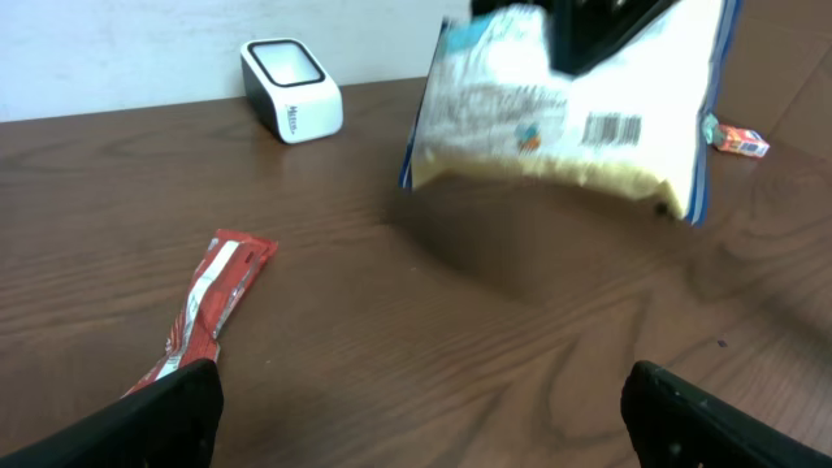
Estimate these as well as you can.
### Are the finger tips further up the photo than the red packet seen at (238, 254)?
no

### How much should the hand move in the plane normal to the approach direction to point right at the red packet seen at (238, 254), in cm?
left: 15.3, down: 10.0

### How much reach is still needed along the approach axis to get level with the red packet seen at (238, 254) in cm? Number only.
24.2

